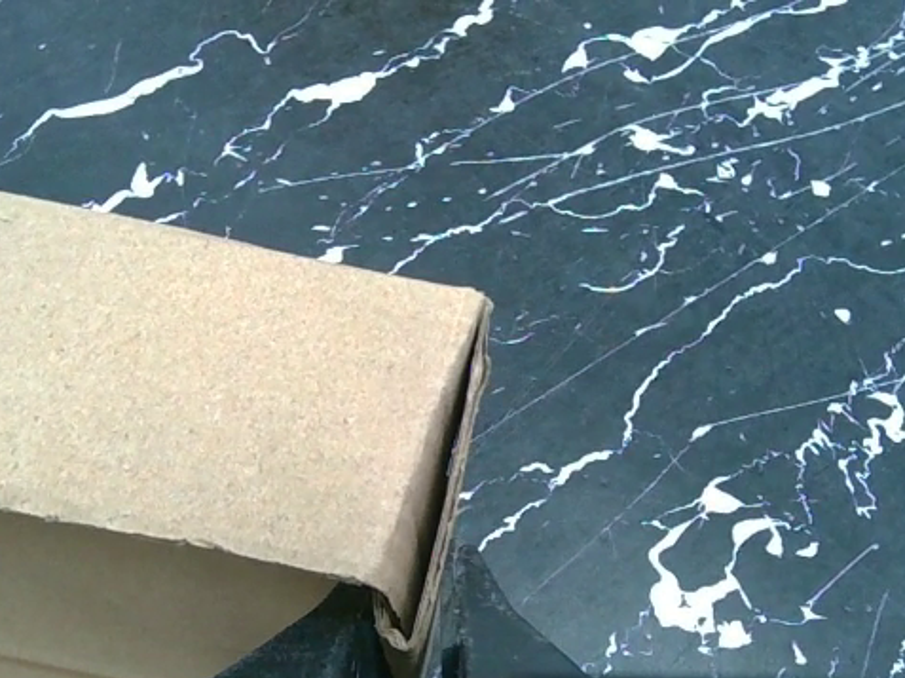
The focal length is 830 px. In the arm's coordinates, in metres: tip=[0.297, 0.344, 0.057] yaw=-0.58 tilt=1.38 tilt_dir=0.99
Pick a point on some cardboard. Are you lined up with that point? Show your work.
Cardboard: pixel (63, 428)
Spot straight below the gripper: (415, 561)
Offset right in the picture: about -0.042 m
Offset up in the picture: about -0.005 m (measured in the arm's xy plane; from this camera angle, the point appears above the landing spot)
Picture right, in the arm's axes = (cos(yaw), sin(yaw)) = (cos(-0.58), sin(-0.58)) = (0.836, -0.548)
Picture up, in the arm's axes = (-sin(yaw), cos(yaw)) = (0.548, 0.836)
Move = offset right * picture right + offset up * picture up = -0.042 * (0.836, -0.548) + (-0.005) * (0.548, 0.836) = (-0.038, 0.019) m
New position = tip + move = (0.297, 0.344) + (-0.038, 0.019) = (0.259, 0.363) m
Length of the move = sqrt((-0.038)^2 + 0.019^2) = 0.042 m
Lined up (within 0.02 m)? 0.042 >= 0.02, so no
